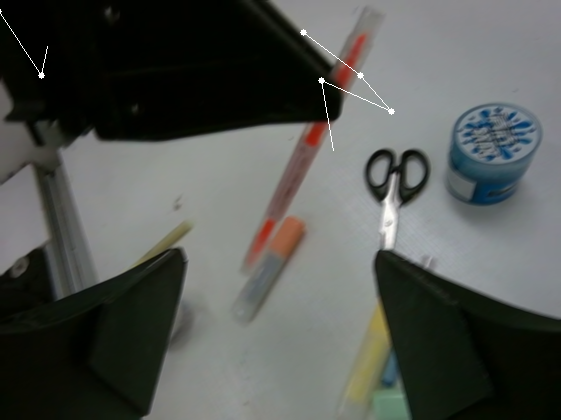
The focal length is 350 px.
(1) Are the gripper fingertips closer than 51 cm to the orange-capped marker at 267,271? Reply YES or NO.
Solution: YES.
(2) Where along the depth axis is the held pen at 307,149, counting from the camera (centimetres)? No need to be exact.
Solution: Maybe 15 cm.
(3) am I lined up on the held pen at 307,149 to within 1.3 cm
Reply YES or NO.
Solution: NO.
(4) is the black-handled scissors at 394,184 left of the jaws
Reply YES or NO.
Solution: NO.
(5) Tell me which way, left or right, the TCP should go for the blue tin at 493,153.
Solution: Easy: right.
